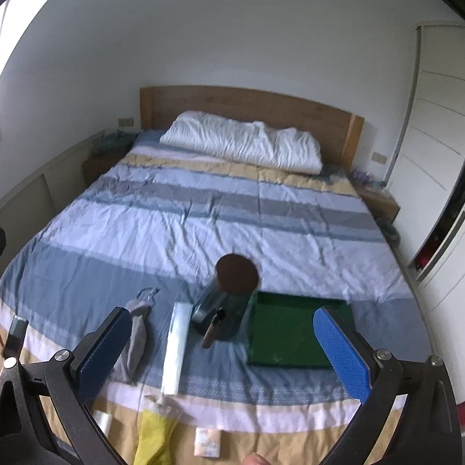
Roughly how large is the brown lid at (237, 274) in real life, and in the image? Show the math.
True size ≈ 9.6 cm
Edges: (217, 279), (256, 270)
Size in pixels = √((256 - 217)² + (279 - 270)²) = 40 px
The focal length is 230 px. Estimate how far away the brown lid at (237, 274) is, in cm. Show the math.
Distance from the camera = focal length · true size / size in pixels = 230 · 9.6 / 40 = 55.2 cm
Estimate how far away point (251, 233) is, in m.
0.963
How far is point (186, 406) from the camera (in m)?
0.467
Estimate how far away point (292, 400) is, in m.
0.492
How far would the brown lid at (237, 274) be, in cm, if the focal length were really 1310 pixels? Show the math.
Distance from the camera = focal length · true size / size in pixels = 1310 · 9.6 / 40 = 314.4 cm
